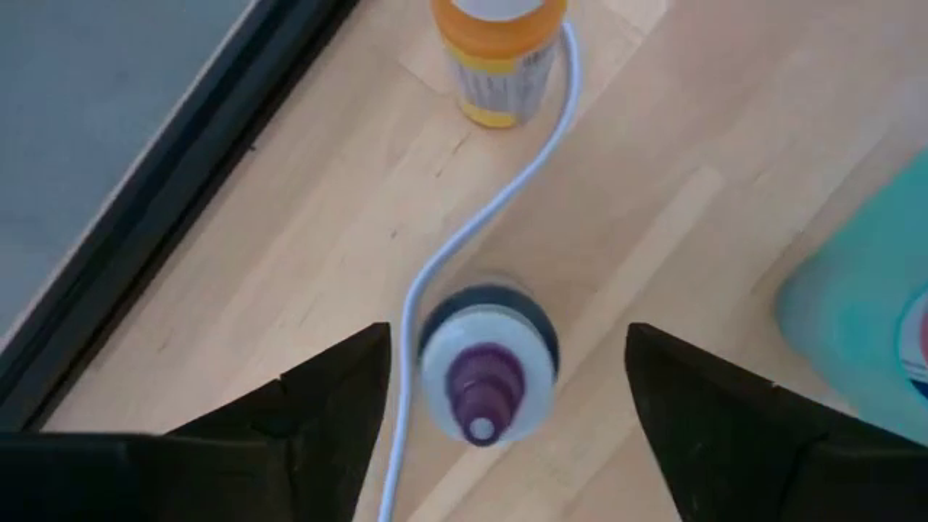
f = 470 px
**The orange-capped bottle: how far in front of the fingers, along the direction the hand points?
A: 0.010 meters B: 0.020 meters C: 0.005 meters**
B

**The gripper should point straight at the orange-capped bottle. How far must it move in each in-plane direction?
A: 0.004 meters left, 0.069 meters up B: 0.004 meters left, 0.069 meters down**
A

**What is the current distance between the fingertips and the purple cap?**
0.027 meters.

